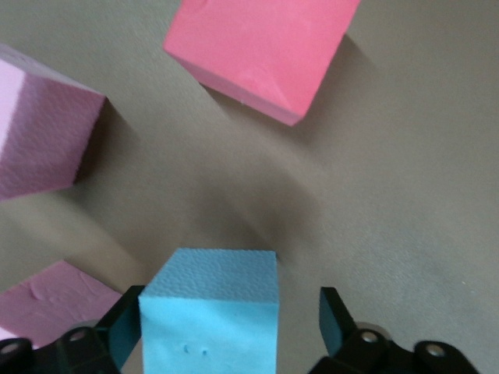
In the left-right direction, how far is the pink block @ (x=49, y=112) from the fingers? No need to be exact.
8 centimeters left
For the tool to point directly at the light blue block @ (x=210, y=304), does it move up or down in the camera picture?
up
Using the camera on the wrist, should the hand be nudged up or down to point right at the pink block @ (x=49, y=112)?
up
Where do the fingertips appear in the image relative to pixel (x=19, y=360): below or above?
above
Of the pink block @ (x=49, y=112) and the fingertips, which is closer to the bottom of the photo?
the fingertips
